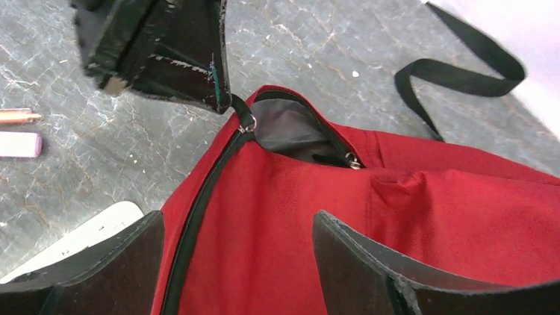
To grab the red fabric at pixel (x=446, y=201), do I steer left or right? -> right
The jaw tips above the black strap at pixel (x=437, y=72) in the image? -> no
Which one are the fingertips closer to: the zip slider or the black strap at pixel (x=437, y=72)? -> the zip slider
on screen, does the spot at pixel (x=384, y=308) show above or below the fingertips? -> below
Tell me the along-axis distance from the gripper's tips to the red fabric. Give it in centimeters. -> 5.1 cm
